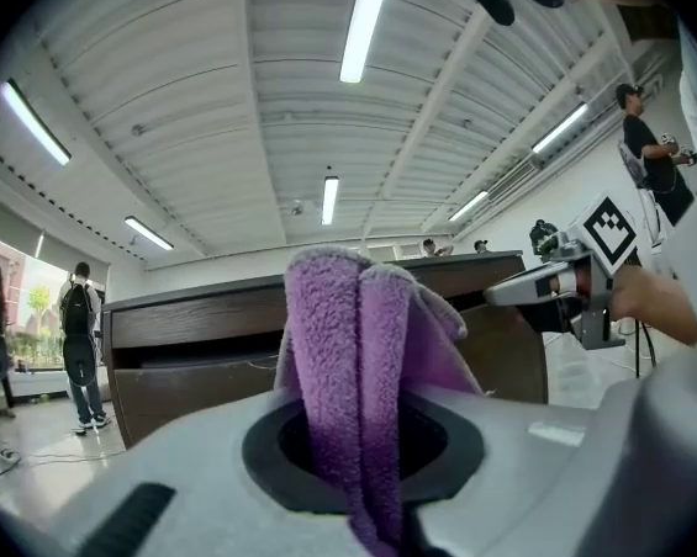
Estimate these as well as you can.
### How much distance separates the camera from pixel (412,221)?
467 centimetres

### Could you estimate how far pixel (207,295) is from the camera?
19 centimetres

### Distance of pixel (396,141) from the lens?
224 centimetres

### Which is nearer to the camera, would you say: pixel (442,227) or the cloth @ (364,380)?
the cloth @ (364,380)

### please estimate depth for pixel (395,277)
7 centimetres

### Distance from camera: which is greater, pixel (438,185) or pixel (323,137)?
pixel (438,185)

